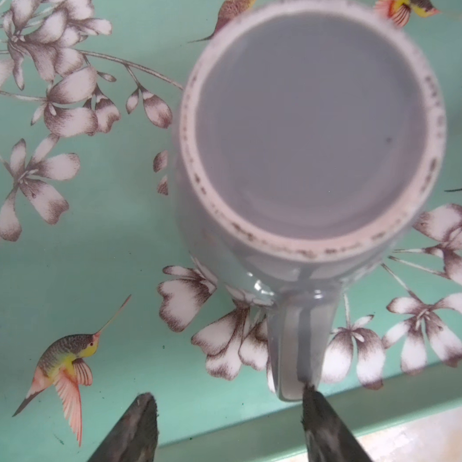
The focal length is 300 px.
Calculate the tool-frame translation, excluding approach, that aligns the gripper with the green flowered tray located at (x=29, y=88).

left 4.6 inches, then up 3.5 inches

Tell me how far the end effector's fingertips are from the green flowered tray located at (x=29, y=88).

~7.9 inches

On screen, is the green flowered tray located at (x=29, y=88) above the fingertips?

yes

